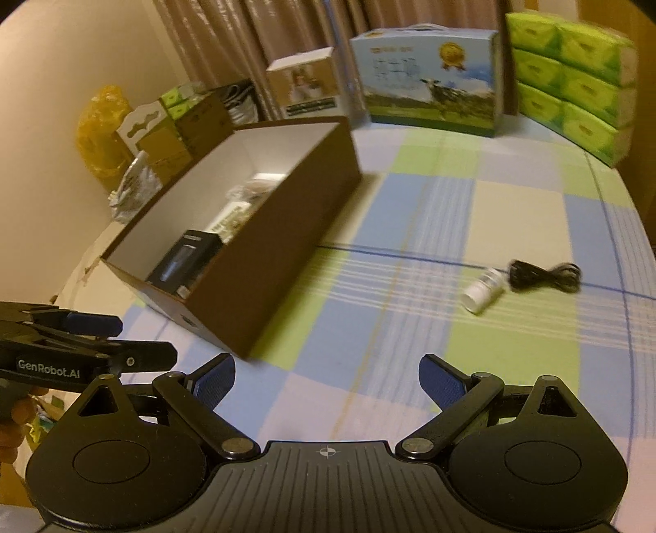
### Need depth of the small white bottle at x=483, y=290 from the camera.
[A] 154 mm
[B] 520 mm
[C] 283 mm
[C] 283 mm

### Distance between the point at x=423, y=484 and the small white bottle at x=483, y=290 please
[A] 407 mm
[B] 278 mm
[B] 278 mm

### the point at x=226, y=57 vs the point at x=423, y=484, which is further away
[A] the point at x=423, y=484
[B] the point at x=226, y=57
[B] the point at x=226, y=57

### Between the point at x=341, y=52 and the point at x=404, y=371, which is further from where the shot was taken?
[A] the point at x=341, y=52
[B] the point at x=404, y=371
[A] the point at x=341, y=52

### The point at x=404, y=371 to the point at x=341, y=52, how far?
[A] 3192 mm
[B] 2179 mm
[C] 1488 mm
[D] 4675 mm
[C] 1488 mm

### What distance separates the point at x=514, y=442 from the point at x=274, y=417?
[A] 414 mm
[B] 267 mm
[B] 267 mm

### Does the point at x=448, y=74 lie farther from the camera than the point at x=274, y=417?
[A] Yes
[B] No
[A] Yes

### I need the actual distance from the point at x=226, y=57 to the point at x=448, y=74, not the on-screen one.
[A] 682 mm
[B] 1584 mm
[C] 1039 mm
[B] 1584 mm

